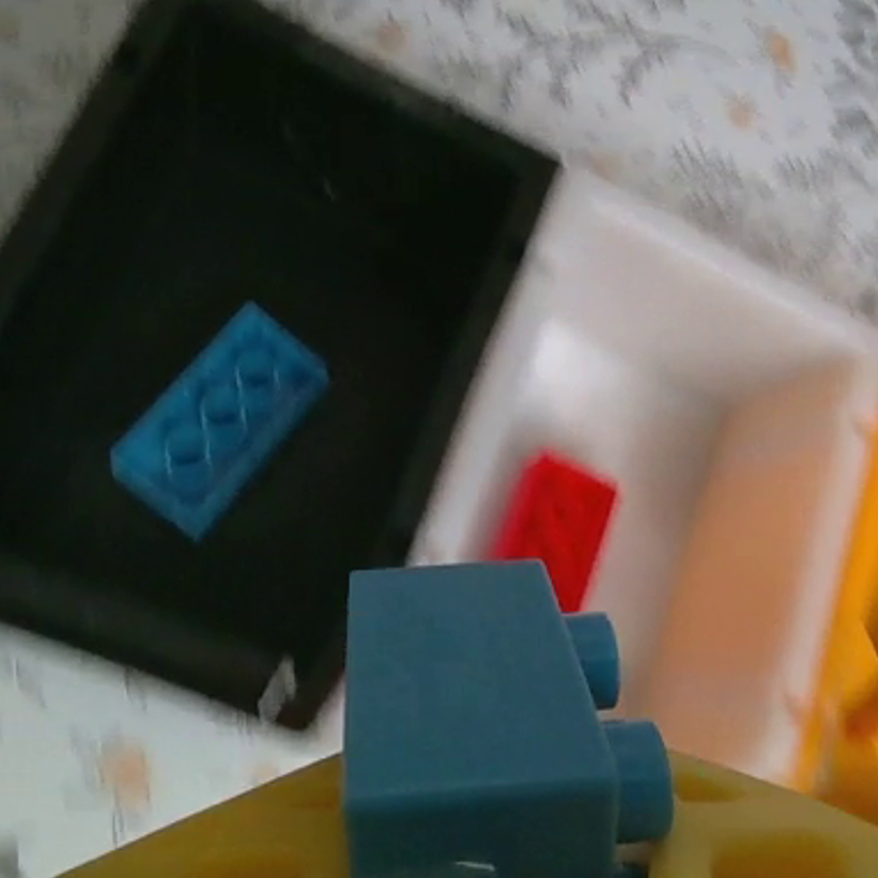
Which way should I push the blue lego at x=495, y=796 to get it closer to the small blue plastic brick at x=214, y=428: left or right, from the camera's view?
left

Would an on-camera flash light the small blue plastic brick at x=214, y=428 less strongly than the blue lego at x=495, y=796?
yes

If motion from the small blue plastic brick at x=214, y=428's position to the blue lego at x=495, y=796's position continued one more equal step, would it end up to the left or right of the blue lego at x=495, y=796?
right

Sweeping a ruler's edge top-to-bottom across the picture, which object does it meet first, the small blue plastic brick at x=214, y=428 or the blue lego at x=495, y=796?
the small blue plastic brick

Mirror this picture across its vertical midline: is the black rectangular plastic bin at x=240, y=164 now left or right of centre?
right

